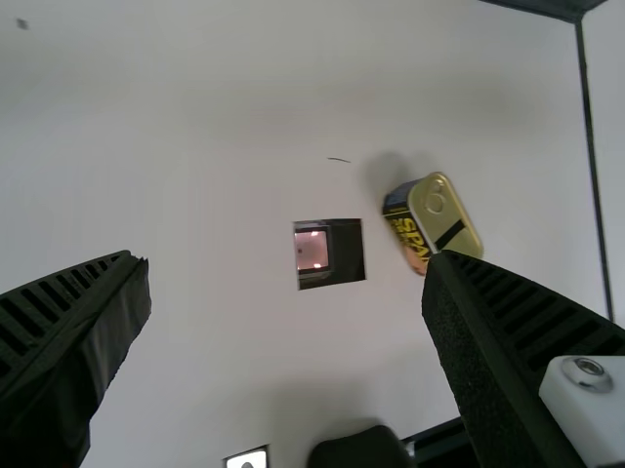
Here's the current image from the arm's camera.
Operator: In this image, which is closer: the surface at (564, 378) or the surface at (354, 213)?
Robot: The surface at (564, 378)
Operator: For this image, determine the depth of the surface at (415, 244). In inches, please.
Robot: 14.2 inches
Operator: Find the depth of the surface at (386, 114). In inches, please.
Robot: 15.3 inches
Operator: Distance of the surface at (54, 309) from camera < 2.1 inches?
Robot: No
